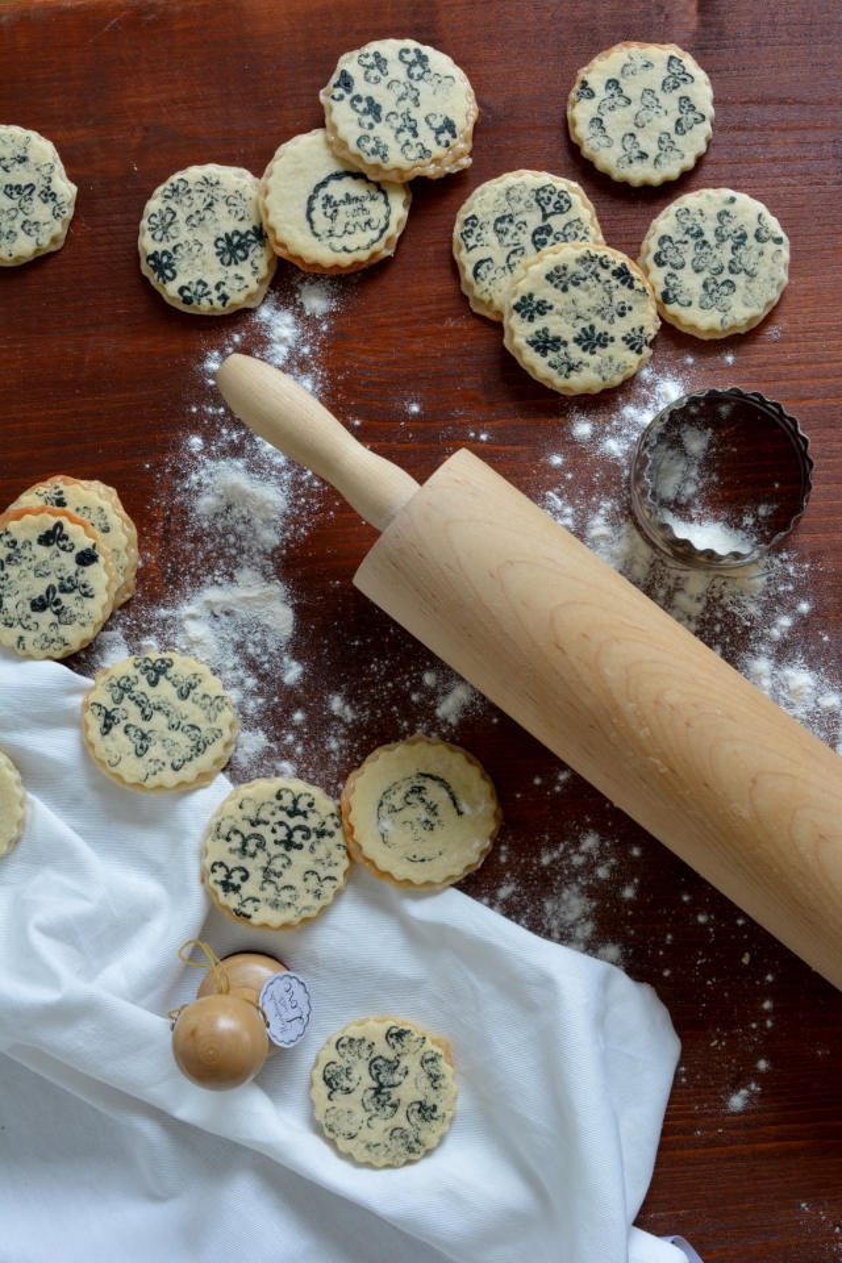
the scalloped edge cookie at <358, 845> depth estimate	21.1 inches
the cookie with black floral pattern at <580, 319> range from camera	21.5 inches
gripper opening for the round cookie at <420, 813>	2.3 inches
the fluted metal cookie cutter at <650, 476> aperture needed	2.5 inches
gripper opening for the cookie with black floral pattern at <580, 319>	2.2 inches
the scalloped edge cookie at <358, 845> aperture needed	2.2 inches
